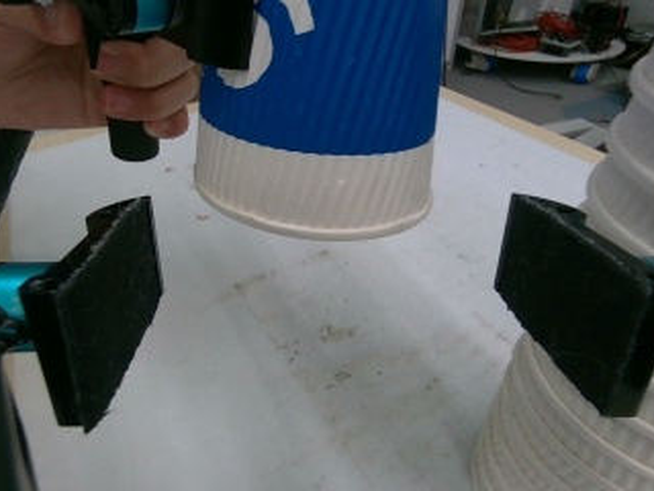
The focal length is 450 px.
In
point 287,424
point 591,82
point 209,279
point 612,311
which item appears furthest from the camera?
point 591,82

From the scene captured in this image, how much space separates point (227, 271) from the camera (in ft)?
1.033

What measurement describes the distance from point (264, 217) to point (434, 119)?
0.055 m

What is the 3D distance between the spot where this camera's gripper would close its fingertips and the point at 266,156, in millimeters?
34

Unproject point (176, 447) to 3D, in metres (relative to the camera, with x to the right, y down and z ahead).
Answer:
(-0.074, 0.099, 0.212)

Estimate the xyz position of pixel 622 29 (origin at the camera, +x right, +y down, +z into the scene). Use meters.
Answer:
(1.945, -1.429, 3.075)

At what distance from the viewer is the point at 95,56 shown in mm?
163

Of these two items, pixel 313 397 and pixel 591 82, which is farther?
pixel 591 82

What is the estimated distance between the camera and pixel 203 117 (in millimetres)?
128

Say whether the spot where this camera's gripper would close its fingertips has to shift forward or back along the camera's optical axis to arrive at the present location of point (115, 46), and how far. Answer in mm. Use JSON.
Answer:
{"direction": "forward", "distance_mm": 52}

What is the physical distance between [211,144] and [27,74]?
13.1 centimetres

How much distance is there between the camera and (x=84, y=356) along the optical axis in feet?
0.232

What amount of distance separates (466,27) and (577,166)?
2756 mm

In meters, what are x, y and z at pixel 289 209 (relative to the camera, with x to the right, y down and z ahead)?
(-0.010, -0.010, 0.118)

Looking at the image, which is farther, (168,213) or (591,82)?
(591,82)

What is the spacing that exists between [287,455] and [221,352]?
7.3 centimetres

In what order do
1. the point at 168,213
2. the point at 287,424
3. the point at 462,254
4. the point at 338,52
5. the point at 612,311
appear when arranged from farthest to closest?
1. the point at 168,213
2. the point at 462,254
3. the point at 287,424
4. the point at 338,52
5. the point at 612,311

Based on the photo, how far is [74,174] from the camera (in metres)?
0.420

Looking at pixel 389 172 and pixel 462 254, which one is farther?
pixel 462 254

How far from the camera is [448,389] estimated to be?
24.4 cm

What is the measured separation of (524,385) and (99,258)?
0.143 metres

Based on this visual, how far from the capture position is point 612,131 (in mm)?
115

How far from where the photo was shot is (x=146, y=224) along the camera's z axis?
99 millimetres

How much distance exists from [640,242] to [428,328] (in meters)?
0.180

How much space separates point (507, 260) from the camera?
0.108 meters

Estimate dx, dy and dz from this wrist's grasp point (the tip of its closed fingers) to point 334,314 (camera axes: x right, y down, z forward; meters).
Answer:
(0.004, 0.037, 0.172)

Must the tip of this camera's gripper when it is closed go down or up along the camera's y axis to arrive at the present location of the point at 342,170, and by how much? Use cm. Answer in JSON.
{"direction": "up", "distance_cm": 2.6}
